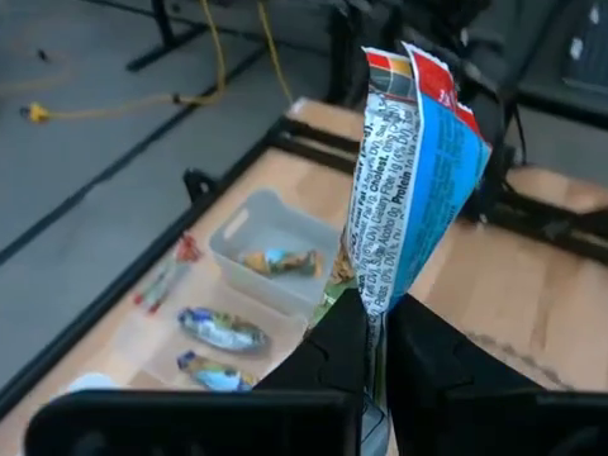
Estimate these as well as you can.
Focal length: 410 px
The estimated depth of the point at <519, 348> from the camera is 0.517 meters.
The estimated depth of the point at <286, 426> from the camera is 0.035 meters.
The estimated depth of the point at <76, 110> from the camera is 2.464 meters.
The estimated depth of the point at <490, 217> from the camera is 0.648 meters.
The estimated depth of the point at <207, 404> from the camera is 0.035 meters.
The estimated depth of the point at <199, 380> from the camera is 0.494 meters.
